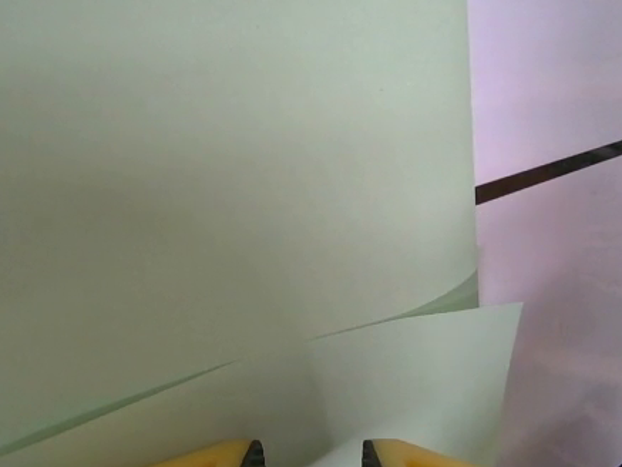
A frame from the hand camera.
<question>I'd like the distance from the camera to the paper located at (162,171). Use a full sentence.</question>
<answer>From where the picture was taken, the paper located at (162,171) is about 7.9 centimetres away.</answer>
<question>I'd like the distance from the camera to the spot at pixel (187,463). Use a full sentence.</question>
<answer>From where the picture was taken, the spot at pixel (187,463) is about 7.8 centimetres away.</answer>
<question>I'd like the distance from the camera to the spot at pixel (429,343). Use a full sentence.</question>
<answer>From where the picture was taken, the spot at pixel (429,343) is about 11.6 centimetres away.</answer>
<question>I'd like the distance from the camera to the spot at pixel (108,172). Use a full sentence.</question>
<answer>From where the picture was taken, the spot at pixel (108,172) is about 7.5 centimetres away.</answer>
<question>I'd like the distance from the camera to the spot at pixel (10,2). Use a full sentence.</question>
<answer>From where the picture was taken, the spot at pixel (10,2) is about 6.7 centimetres away.</answer>
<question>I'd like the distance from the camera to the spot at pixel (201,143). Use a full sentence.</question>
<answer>From where the picture was taken, the spot at pixel (201,143) is about 8.2 centimetres away.</answer>
